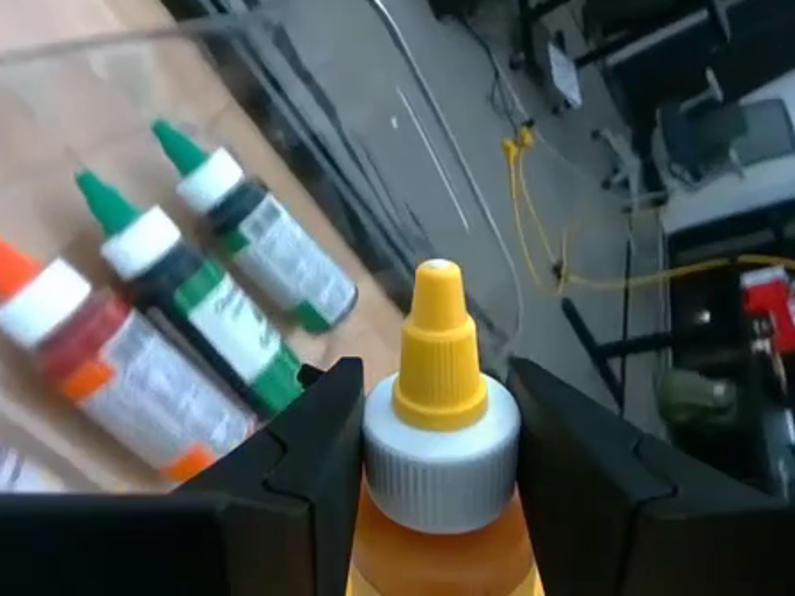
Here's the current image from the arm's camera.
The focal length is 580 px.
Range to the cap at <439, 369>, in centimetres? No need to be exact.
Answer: 9
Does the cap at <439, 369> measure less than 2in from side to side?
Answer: yes
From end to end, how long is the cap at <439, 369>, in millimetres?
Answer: 41
